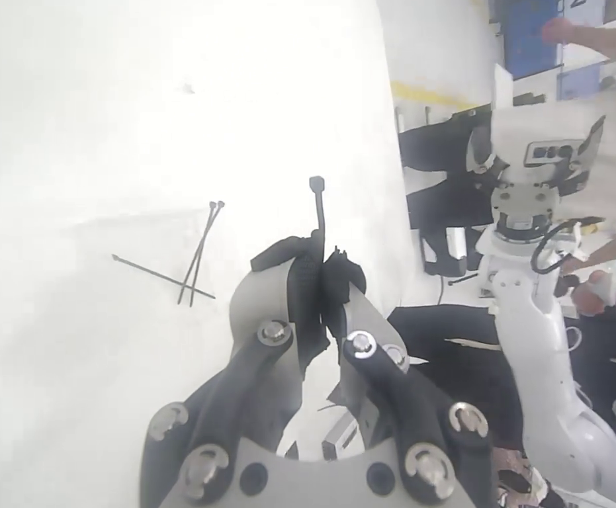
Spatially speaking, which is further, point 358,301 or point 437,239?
point 437,239

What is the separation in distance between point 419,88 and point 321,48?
95.75 inches

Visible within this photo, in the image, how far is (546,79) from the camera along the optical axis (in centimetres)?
382.1

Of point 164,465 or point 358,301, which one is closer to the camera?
point 164,465

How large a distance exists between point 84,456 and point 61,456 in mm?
14

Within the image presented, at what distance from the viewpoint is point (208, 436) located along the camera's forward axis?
0.063 meters

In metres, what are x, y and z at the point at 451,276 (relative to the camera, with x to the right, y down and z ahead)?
(1.250, 0.204, 2.472)

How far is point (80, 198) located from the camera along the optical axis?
22.0 centimetres

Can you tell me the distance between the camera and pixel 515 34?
4062 mm

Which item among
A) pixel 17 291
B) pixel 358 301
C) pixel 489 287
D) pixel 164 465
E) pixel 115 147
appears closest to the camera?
pixel 164 465

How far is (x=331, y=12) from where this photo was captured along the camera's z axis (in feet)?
1.518

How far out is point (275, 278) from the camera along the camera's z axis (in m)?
0.107

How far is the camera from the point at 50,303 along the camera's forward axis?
20.3 cm

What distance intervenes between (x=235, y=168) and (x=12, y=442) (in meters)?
0.268

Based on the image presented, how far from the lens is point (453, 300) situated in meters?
3.199

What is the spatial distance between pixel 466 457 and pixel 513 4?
18.972 feet

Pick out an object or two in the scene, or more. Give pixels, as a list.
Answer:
- thin black plastic zip tie (318, 202)

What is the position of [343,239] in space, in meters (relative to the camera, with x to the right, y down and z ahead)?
(0.060, -0.023, 0.479)
